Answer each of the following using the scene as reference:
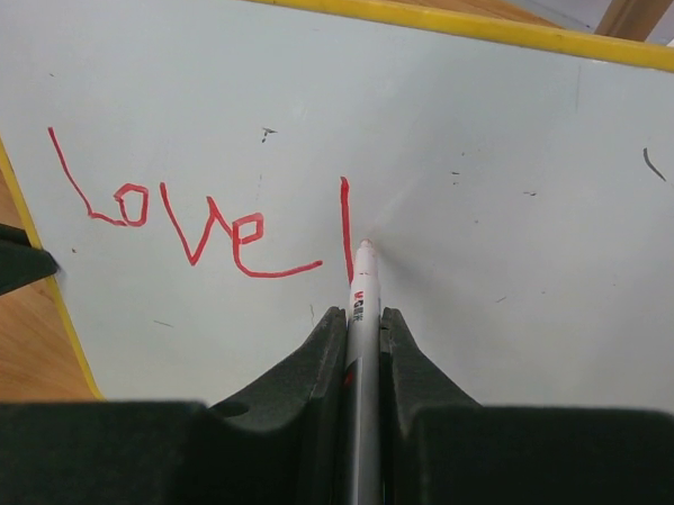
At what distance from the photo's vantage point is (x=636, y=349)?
0.18 metres

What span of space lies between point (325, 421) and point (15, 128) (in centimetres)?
22.2

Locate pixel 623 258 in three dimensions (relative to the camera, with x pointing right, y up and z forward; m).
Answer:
(0.102, -0.002, 0.161)

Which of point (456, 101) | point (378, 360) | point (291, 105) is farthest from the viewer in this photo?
point (291, 105)

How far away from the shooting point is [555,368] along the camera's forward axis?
0.20 metres

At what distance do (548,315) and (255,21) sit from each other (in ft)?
0.50

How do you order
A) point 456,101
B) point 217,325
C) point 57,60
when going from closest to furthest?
1. point 456,101
2. point 57,60
3. point 217,325

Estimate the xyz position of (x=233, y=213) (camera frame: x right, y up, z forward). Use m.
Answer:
(-0.043, 0.017, 0.212)

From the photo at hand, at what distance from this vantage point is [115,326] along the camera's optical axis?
0.928 feet

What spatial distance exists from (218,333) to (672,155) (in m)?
0.22

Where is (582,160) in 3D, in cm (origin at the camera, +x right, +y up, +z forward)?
(8.0, 3.0, 15.0)

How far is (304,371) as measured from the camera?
0.09 m

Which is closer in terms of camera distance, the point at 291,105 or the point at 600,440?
the point at 600,440

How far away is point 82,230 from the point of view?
247 millimetres

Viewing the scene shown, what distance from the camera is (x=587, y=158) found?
0.488ft

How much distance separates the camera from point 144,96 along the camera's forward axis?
7.64 inches

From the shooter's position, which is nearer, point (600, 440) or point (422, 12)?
point (600, 440)

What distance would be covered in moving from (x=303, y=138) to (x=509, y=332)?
114 millimetres

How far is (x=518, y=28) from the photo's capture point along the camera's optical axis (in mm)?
137

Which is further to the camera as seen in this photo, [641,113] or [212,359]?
[212,359]

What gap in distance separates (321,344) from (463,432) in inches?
3.14

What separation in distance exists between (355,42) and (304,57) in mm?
19

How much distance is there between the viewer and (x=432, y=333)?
0.690 ft
